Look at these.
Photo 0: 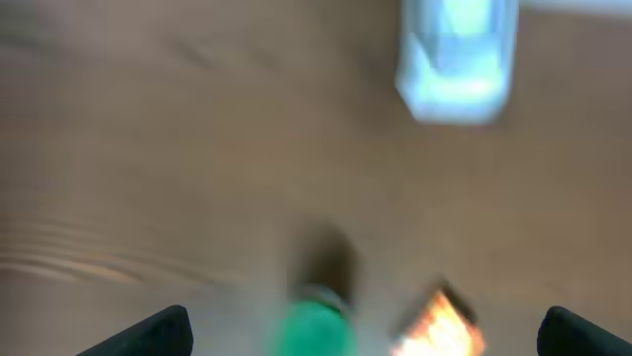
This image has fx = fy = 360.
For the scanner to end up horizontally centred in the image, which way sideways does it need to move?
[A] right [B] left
B
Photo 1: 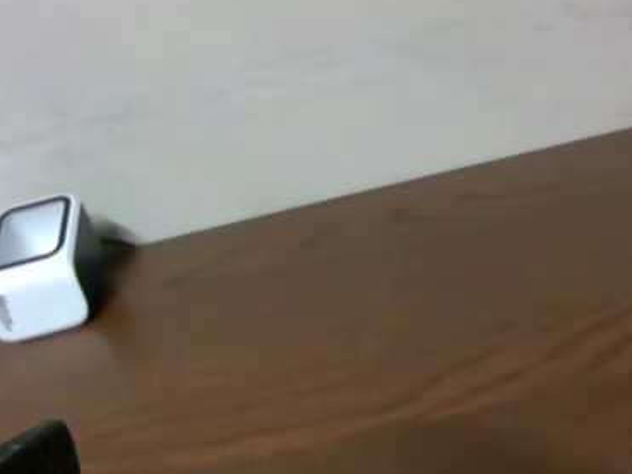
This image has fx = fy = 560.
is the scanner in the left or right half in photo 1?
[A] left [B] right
A
